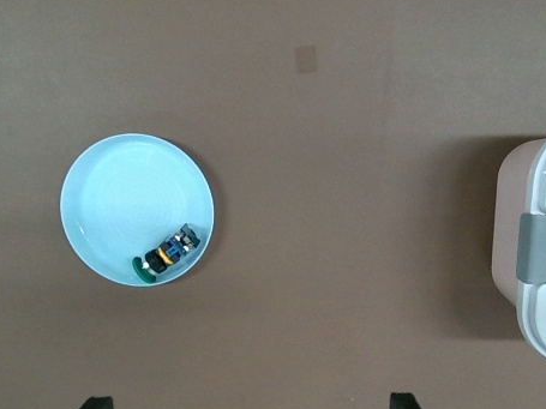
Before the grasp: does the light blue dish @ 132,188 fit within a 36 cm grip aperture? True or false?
True
